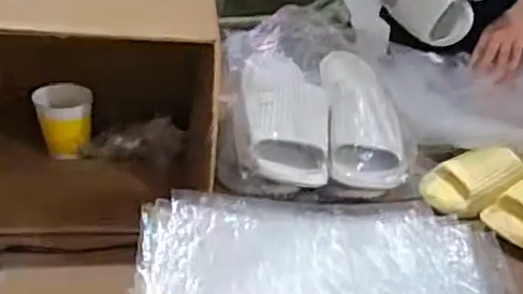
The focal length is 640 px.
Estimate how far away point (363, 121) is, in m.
0.835
